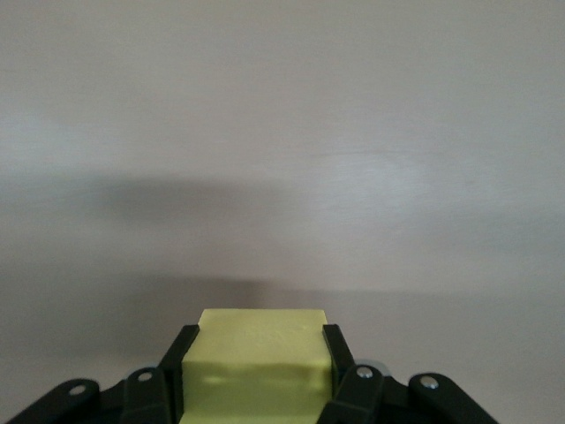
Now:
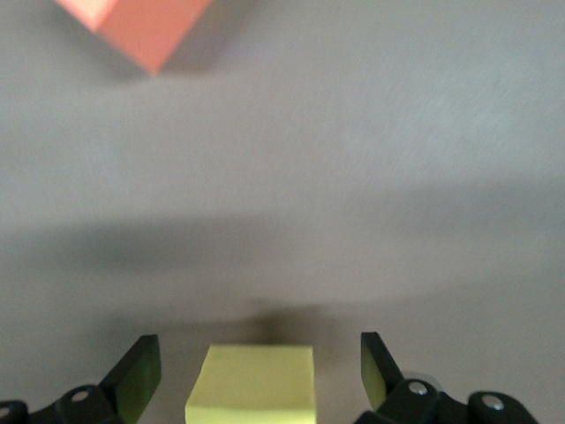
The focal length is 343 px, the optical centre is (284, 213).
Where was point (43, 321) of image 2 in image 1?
out of view
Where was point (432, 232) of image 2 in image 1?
out of view
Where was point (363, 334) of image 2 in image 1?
on the gripper
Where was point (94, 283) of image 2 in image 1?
out of view
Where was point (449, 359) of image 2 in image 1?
out of view
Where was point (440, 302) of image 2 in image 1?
out of view
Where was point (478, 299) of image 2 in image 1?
out of view
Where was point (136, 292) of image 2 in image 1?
out of view
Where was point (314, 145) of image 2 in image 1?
out of view
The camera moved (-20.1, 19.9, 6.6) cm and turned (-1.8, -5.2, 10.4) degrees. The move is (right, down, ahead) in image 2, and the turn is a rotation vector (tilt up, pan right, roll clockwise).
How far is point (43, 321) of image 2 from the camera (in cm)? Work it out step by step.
Match in image 1: out of view, so can't triangulate
Estimated depth ~ 21.5 cm
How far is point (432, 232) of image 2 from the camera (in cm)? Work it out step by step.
Match in image 1: out of view, so can't triangulate
Estimated depth ~ 20.3 cm
